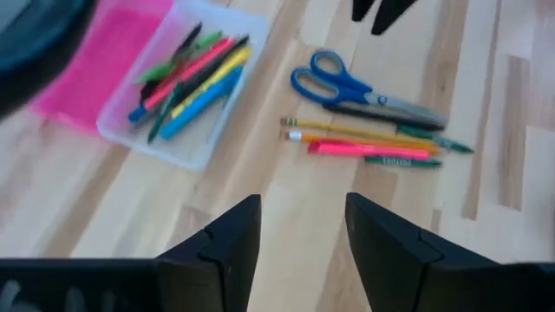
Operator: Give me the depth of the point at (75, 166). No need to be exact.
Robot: 0.34m
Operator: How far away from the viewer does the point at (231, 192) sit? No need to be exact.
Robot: 0.32m
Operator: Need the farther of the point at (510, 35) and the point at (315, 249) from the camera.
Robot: the point at (510, 35)
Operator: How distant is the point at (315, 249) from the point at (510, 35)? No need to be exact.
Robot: 0.40m
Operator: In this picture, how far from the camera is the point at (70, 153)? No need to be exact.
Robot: 0.34m
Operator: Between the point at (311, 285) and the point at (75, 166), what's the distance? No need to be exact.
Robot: 0.31m
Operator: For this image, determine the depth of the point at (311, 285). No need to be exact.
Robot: 0.28m
